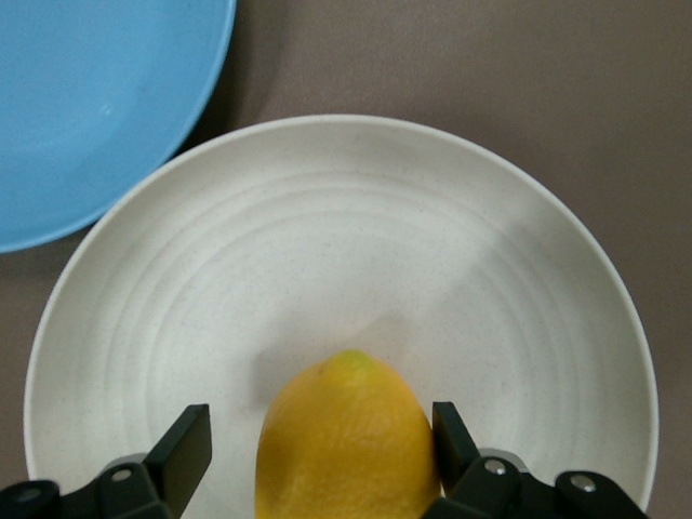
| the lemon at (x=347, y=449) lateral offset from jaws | right: 0.01 m |
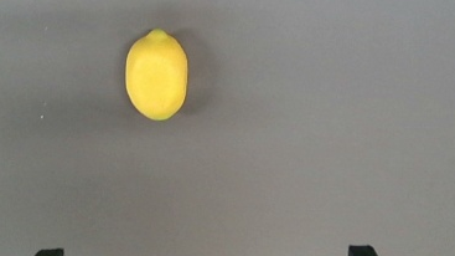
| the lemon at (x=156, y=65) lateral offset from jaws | left: 0.07 m |
